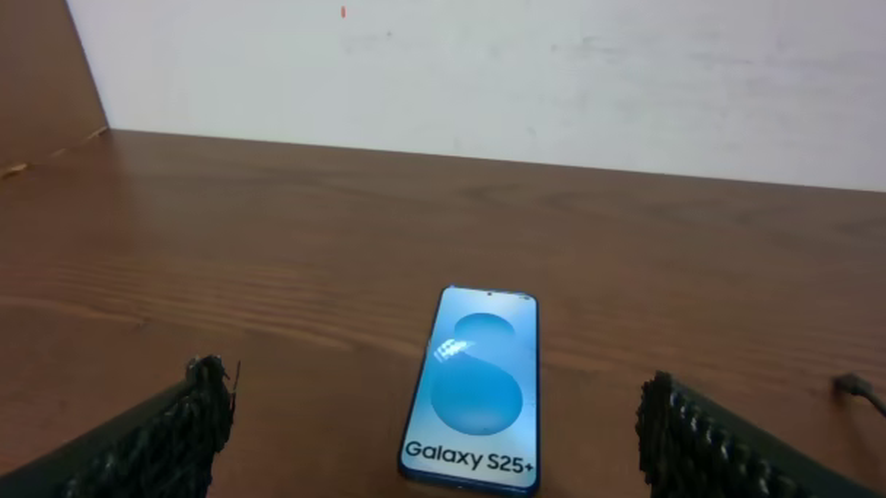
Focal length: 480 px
> What up/down adjustment of the end effector, in its own frame, centers it on the phone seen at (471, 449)?
A) 6 in down
B) 6 in up
A
> How far forward until the jaws are level with the phone?
A) 8 in
B) 4 in
C) 2 in
D) 1 in
B
> Relative to the hand, does the phone fall on the left or right?
A) right
B) left
A
